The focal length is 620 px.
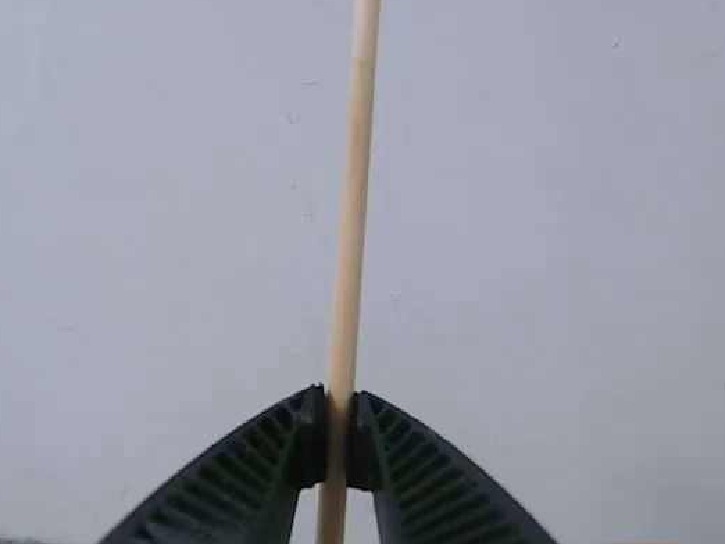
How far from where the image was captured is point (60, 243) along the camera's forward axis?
42.8 cm

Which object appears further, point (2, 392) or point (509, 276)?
point (2, 392)

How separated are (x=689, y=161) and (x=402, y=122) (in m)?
0.15

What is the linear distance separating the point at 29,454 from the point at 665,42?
0.51 metres

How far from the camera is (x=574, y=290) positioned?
0.33 m

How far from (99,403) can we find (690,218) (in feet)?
1.30

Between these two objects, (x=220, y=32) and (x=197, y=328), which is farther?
(x=197, y=328)

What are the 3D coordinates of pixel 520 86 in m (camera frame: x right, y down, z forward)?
(0.081, -0.095, 0.321)

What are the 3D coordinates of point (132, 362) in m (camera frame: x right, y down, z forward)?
(-0.157, 0.062, 0.433)

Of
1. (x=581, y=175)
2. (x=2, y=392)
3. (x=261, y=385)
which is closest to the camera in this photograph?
(x=581, y=175)

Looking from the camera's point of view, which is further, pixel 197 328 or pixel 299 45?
pixel 197 328

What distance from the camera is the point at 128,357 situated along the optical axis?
433 mm

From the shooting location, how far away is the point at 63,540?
502 millimetres

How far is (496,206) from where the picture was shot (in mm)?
336

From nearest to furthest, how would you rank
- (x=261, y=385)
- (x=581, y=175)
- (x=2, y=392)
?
1. (x=581, y=175)
2. (x=261, y=385)
3. (x=2, y=392)

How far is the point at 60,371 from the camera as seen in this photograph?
0.46 meters

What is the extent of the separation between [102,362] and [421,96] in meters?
0.28

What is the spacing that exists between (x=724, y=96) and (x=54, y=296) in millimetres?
422

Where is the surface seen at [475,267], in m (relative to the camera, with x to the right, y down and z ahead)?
(0.063, -0.003, 0.346)

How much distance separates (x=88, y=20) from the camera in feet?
1.24

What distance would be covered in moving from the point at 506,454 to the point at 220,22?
295mm

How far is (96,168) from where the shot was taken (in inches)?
15.87

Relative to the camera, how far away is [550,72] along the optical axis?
0.32m
